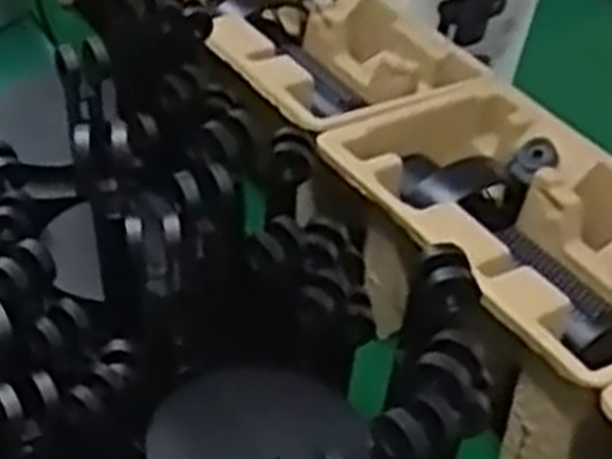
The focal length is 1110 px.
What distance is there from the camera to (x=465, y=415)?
0.438 meters

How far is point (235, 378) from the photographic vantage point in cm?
52.4

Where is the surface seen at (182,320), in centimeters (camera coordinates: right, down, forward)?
(-5.9, 4.3, 52.5)

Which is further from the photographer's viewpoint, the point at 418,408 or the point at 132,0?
the point at 132,0

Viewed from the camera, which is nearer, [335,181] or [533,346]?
[533,346]

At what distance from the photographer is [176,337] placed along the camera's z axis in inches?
20.72

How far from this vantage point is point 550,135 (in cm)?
67.0

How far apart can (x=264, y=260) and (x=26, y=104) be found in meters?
0.264

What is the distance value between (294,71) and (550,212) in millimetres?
180

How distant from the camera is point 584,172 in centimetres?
66.0

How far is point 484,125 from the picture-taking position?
718 mm

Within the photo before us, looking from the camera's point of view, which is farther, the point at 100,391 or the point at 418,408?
the point at 100,391

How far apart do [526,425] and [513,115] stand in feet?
0.650

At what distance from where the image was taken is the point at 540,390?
568 millimetres

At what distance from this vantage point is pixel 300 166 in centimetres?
53.5

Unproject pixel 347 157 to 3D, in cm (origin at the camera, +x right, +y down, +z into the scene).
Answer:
(2.3, -4.1, 64.2)

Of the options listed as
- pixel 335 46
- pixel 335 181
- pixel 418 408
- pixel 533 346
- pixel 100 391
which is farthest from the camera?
pixel 335 46

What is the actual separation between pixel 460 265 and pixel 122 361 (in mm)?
153

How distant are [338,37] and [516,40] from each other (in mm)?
148

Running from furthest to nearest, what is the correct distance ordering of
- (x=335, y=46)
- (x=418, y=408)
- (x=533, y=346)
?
(x=335, y=46) → (x=533, y=346) → (x=418, y=408)

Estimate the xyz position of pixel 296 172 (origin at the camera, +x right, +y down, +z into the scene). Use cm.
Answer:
(-0.5, -2.7, 53.7)

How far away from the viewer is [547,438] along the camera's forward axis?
57.0 cm

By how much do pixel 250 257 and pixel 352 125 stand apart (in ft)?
0.618
